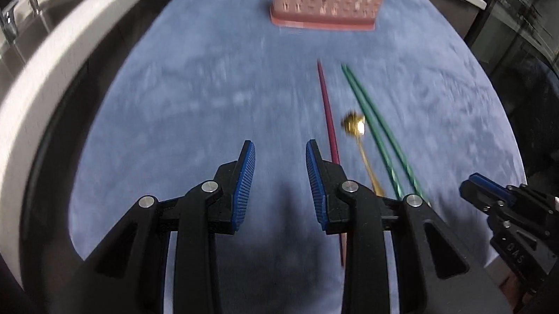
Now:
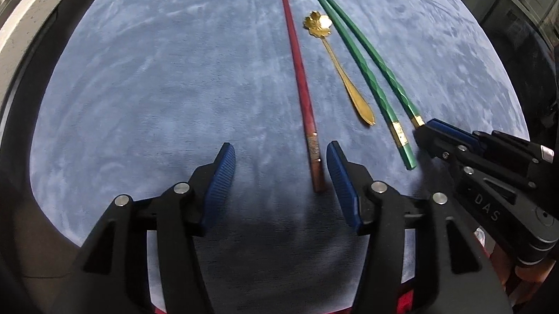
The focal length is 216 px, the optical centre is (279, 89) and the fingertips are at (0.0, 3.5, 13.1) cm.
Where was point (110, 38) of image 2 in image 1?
[153, 116]
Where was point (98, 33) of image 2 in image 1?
[138, 106]
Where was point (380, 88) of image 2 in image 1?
[400, 183]
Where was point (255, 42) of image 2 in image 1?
[300, 144]
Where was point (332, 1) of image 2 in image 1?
[365, 93]
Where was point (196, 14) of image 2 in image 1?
[242, 106]
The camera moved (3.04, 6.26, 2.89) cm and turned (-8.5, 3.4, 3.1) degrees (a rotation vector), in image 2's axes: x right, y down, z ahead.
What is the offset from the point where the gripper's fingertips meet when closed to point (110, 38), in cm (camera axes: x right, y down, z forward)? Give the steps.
In image 1: (153, 116)
Lens distortion: too large to triangulate
Estimated depth ≈ 17.5 cm
Right of the camera ≈ -18.3 cm
Down from the camera ≈ -5.5 cm
Offset = (right, down, depth) - fingertips = (-18.3, -5.5, 17.5) - (0.0, 3.5, 13.1) = (-18.3, -9.0, 4.4) cm
Between the fingers? no
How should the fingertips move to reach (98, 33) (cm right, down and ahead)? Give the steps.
In image 1: (138, 106)
Lens distortion: too large to triangulate
Estimated depth ≈ 17.8 cm
Right of the camera ≈ -21.0 cm
Down from the camera ≈ -6.5 cm
Offset = (right, down, depth) - fingertips = (-21.0, -6.5, 17.8) - (0.0, 3.5, 13.1) = (-21.0, -10.0, 4.7) cm
Between the fingers? no
